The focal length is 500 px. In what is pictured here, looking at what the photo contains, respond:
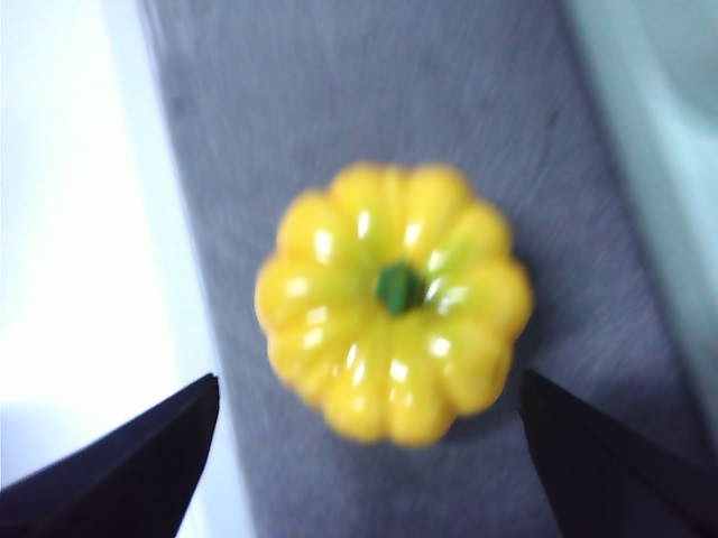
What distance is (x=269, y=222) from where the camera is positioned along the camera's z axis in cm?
19.2

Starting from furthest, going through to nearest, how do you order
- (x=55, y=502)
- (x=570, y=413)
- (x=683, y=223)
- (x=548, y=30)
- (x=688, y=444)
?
(x=548, y=30) > (x=688, y=444) > (x=683, y=223) > (x=570, y=413) > (x=55, y=502)

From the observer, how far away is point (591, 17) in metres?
0.15

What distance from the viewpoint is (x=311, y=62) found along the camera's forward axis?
7.92 inches

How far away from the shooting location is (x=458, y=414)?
141 mm

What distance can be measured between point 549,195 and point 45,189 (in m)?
0.20

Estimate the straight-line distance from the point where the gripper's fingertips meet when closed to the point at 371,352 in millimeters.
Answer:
12

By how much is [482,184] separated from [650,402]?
94 millimetres

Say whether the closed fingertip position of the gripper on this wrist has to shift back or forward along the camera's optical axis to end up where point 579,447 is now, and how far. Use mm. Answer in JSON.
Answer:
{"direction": "back", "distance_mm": 31}

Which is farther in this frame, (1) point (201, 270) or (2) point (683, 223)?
(1) point (201, 270)

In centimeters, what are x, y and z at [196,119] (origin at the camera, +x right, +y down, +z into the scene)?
(-6.8, -5.9, 20.2)

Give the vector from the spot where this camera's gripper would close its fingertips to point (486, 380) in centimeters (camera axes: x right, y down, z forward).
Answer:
(3.1, 0.1, 1.2)

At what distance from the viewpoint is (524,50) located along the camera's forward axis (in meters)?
0.19

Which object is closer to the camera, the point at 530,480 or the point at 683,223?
the point at 683,223

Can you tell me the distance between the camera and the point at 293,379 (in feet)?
0.46

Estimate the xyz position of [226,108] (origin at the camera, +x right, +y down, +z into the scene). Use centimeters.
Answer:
(-5.6, -6.3, 20.1)

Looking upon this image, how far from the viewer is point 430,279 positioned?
13.6cm

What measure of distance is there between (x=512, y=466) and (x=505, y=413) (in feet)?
0.06

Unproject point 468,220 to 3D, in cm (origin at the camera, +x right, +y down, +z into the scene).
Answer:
(2.7, -1.3, 13.7)

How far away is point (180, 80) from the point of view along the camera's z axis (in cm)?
20.5

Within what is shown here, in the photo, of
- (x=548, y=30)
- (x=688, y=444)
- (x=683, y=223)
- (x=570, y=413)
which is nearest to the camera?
(x=570, y=413)

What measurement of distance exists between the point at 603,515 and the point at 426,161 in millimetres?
134

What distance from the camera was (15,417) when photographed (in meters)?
0.19

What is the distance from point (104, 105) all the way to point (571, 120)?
0.601 feet

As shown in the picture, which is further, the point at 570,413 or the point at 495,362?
the point at 495,362

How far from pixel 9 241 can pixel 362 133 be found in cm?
14.5

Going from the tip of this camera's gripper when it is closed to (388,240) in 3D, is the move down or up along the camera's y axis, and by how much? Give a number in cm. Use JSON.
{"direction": "up", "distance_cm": 3.7}
